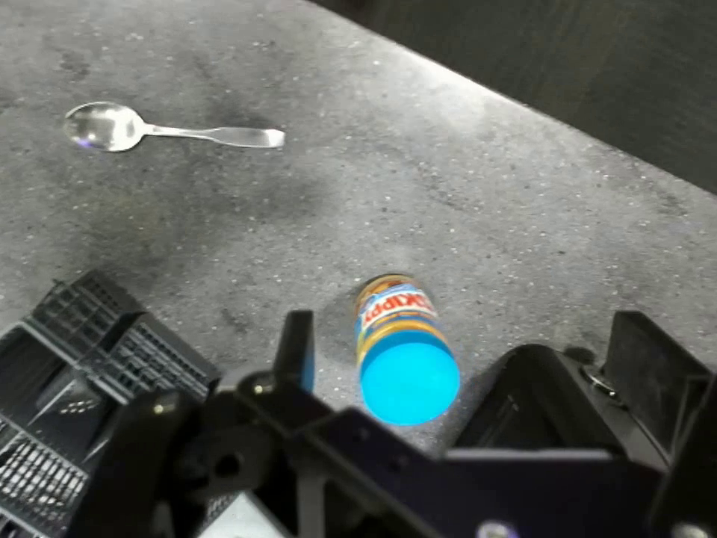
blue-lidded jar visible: Yes.
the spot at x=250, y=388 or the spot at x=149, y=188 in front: The spot at x=250, y=388.
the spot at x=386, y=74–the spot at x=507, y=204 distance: 15.6 centimeters.
